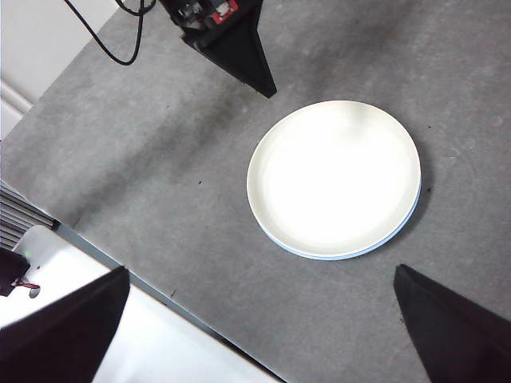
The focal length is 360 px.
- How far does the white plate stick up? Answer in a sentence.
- In this pose, the height of the white plate is 2.5 cm.
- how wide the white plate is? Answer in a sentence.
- The white plate is roughly 20.2 cm across.
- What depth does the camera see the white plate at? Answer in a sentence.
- The depth of the white plate is 44.6 cm.
